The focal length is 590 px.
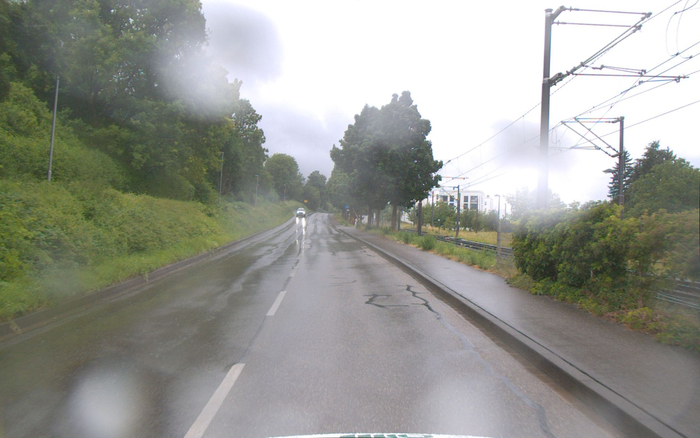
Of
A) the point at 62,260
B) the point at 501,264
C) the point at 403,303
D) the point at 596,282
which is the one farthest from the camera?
the point at 501,264

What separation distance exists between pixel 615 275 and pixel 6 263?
30.9 feet

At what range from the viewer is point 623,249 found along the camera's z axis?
8.75 m

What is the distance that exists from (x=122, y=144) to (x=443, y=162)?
2181 cm

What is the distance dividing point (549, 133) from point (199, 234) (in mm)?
15550

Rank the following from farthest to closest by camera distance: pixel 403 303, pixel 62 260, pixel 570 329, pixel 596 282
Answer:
1. pixel 62 260
2. pixel 403 303
3. pixel 596 282
4. pixel 570 329

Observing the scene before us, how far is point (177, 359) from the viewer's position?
643cm

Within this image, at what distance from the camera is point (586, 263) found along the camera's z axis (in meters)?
9.89

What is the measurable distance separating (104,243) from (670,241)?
11709mm

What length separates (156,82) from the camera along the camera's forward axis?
42.0 m

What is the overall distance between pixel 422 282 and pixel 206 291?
5.21 metres

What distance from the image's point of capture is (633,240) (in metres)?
8.67

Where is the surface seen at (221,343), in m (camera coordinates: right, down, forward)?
(-1.69, 1.52, 7.38)

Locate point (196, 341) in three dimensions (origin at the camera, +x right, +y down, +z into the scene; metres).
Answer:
(-1.97, 1.49, 7.31)

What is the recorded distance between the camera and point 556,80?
15895mm

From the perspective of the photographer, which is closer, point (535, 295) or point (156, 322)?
point (156, 322)

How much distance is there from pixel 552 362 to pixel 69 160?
2764 centimetres

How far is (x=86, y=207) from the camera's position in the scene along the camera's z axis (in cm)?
1591

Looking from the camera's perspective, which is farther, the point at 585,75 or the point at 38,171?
the point at 38,171

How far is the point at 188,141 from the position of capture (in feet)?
141

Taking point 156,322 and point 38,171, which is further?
point 38,171

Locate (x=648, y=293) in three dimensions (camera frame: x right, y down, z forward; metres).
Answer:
(4.07, 1.03, 8.20)

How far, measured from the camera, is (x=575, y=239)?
33.4 ft
